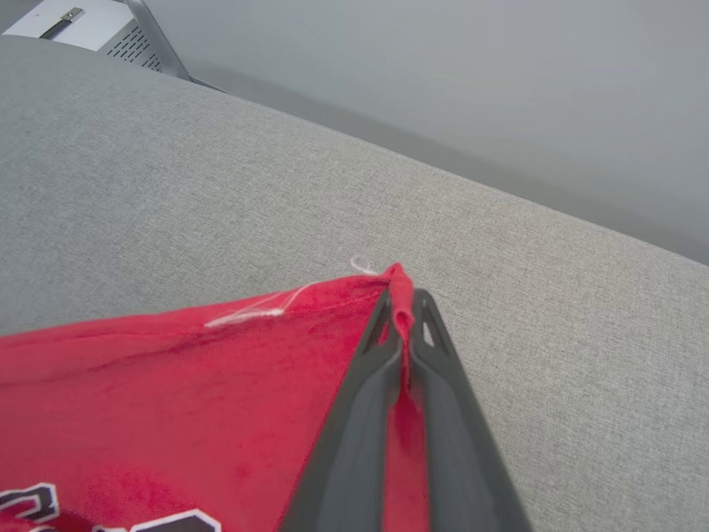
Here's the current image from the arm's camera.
Give me the depth of the point at (147,86). Tell me briefly. Depth: 0.373 m.
If I'm looking through this camera, how far away is the point at (90,60)? Tell me briefly. Roughly 0.402 m.
How far are the point at (275,269) and the point at (575,166) from each other? Tell me briefly. Just about 0.372 m.
